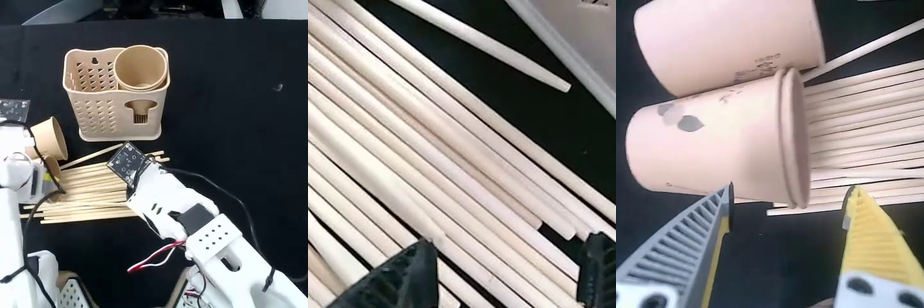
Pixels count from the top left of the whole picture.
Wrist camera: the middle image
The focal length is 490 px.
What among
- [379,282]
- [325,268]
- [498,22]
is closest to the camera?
[379,282]

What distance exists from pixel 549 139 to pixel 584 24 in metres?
0.044

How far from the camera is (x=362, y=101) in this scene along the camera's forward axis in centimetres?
18.0

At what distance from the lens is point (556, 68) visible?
0.660ft

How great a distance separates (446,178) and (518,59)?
0.056m

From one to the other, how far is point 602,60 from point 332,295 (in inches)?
5.05

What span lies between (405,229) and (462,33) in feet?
0.262

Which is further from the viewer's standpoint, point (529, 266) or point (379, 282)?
point (529, 266)

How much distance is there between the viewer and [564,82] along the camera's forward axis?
19.7 centimetres

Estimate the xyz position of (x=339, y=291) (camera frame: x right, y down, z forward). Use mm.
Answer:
(-41, 46, 163)

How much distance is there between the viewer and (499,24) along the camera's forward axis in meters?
0.203

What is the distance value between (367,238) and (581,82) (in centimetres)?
10.4

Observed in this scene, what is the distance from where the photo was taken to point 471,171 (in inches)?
7.18

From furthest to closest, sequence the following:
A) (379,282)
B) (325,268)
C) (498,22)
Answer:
(498,22) > (325,268) > (379,282)

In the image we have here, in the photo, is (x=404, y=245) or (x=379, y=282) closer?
(x=379, y=282)

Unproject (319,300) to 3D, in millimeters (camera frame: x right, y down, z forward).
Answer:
(-47, 48, 161)

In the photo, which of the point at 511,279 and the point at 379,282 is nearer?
the point at 379,282

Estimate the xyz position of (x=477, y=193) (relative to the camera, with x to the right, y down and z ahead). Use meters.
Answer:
(0.006, 0.015, 0.180)

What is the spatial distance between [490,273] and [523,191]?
0.033 meters

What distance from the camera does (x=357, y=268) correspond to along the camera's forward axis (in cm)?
16.6

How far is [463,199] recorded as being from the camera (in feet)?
0.586

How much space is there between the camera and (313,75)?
181 millimetres

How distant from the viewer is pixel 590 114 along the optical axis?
0.649ft
